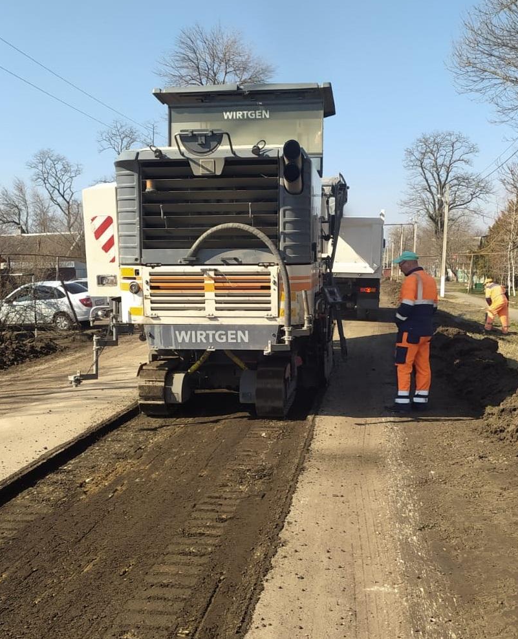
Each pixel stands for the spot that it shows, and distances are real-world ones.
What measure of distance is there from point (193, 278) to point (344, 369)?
5398 millimetres

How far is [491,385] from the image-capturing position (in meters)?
9.16

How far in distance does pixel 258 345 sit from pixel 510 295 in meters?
36.9

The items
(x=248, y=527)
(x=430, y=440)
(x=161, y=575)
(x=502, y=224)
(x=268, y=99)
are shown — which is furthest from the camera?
(x=502, y=224)

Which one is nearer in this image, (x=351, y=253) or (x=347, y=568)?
(x=347, y=568)

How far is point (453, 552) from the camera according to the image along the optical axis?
14.4ft

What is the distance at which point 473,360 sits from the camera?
419 inches

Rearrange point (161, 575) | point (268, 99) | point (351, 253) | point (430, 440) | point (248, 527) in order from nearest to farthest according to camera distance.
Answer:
point (161, 575), point (248, 527), point (430, 440), point (268, 99), point (351, 253)

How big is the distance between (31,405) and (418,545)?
612cm

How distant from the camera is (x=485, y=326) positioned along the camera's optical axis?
18.0 m

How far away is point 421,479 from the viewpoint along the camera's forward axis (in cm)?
589

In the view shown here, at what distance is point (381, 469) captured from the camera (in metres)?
6.20

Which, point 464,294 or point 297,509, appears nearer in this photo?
point 297,509

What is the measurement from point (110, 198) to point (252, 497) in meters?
4.03

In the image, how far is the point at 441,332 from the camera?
1496 centimetres

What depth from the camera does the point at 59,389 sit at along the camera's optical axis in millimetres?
10101

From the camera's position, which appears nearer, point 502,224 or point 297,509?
point 297,509

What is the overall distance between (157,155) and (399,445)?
4027 millimetres

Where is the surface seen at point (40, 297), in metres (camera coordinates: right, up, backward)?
(-6.13, 0.62, -18.61)

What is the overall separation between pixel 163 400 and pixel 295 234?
256 centimetres

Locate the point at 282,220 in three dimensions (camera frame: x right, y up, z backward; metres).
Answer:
(0.25, 1.04, -7.06)

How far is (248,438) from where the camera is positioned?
7.31 metres

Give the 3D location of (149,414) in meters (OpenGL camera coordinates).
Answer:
(-1.37, -1.19, -8.28)
